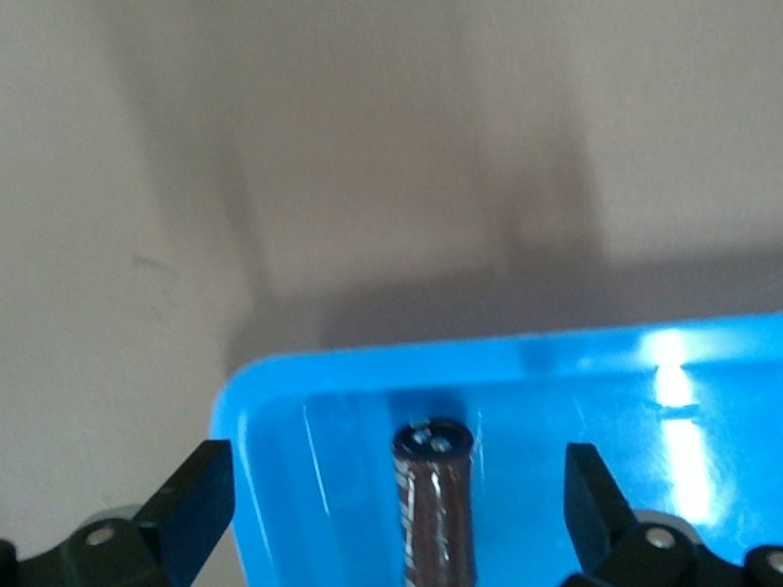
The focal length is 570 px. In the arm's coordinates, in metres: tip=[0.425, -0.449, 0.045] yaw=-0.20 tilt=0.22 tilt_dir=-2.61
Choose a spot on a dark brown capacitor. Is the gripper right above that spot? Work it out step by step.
Dark brown capacitor: at (432, 449)
Where the gripper would land: (429, 392)
Error right in the picture ~ 0.004 m
Error up in the picture ~ -0.011 m
Picture right, in the arm's axes = (cos(yaw), sin(yaw)) = (cos(-0.20), sin(-0.20)) = (0.980, -0.199)
Picture up, in the arm's axes = (-sin(yaw), cos(yaw)) = (0.199, 0.980)
Move = error right * picture right + error up * picture up = 0.004 * (0.980, -0.199) + (-0.011) * (0.199, 0.980) = (0.002, -0.012) m
Target = tip + move = (0.425, -0.449) + (0.002, -0.012) = (0.427, -0.461) m
Length of the move = sqrt(0.002**2 + (-0.012)**2) = 0.012 m
Lined up (within 0.02 m)? 0.012 < 0.02, so yes
